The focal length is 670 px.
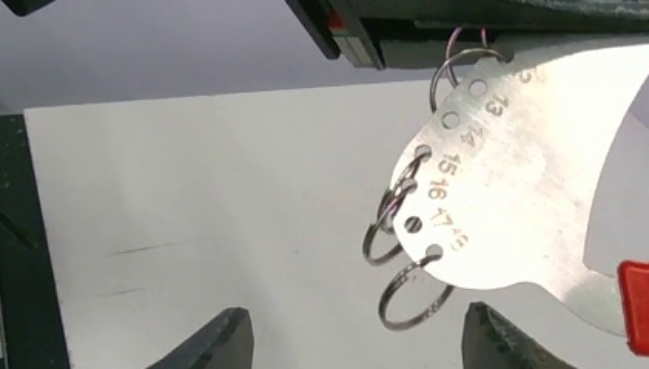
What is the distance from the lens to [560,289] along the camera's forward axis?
142 mm

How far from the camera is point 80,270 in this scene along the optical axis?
1.665 feet

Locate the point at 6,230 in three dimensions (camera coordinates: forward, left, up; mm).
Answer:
(527, 246, -37)

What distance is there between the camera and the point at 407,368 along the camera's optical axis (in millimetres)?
482

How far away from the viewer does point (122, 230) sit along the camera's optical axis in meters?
0.55

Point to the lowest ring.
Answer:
(420, 298)

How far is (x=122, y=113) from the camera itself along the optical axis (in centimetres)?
66.8

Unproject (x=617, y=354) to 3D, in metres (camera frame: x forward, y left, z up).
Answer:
(0.525, -0.242, -0.140)

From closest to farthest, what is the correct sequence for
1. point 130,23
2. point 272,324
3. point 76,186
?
point 272,324, point 76,186, point 130,23

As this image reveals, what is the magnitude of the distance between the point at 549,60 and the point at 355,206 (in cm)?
46.7

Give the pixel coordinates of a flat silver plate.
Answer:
(509, 199)

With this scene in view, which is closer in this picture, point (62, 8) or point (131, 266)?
point (131, 266)

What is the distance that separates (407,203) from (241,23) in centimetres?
62.0

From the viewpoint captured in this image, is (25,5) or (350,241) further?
(350,241)

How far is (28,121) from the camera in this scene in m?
0.64

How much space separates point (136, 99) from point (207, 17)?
120 millimetres

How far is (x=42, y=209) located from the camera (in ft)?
1.81

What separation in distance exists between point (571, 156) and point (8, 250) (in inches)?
18.62

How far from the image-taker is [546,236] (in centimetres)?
14.5
